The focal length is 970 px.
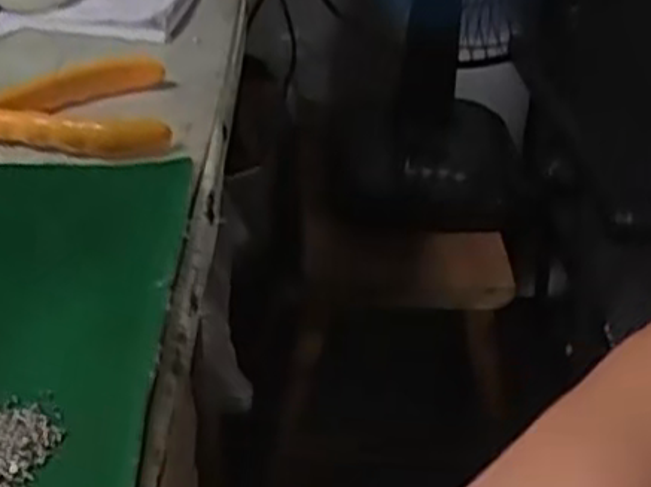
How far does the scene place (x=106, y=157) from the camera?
48.0cm

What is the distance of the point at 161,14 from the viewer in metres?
0.588

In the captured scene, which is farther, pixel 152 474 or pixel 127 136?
pixel 127 136

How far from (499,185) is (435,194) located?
0.074m

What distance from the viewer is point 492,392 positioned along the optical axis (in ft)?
4.124

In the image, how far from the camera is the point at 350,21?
3.541ft

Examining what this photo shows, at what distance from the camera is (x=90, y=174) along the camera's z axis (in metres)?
0.466

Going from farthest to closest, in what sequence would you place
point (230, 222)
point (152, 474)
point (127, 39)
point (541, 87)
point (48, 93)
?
point (541, 87)
point (230, 222)
point (127, 39)
point (48, 93)
point (152, 474)

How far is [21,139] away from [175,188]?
0.293ft

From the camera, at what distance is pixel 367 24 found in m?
1.083

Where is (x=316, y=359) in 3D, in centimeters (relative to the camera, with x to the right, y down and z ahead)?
(-1.1, 13.6, 113.5)

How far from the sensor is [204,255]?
426 mm

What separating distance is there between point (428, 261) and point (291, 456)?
0.345 metres

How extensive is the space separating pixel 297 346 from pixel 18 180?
0.685 meters

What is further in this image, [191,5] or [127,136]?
[191,5]

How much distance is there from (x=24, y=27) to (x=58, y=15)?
2.3cm

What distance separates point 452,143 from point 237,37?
808mm

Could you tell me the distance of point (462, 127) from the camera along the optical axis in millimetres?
1348

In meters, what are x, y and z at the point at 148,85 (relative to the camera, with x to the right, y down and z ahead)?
(-0.097, -0.086, 0.534)

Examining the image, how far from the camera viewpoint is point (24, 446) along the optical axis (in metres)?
0.320

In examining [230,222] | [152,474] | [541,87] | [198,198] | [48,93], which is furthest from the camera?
[541,87]

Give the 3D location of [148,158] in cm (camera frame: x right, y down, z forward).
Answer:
(-8.7, -4.2, 48.0)

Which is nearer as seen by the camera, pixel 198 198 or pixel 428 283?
pixel 198 198
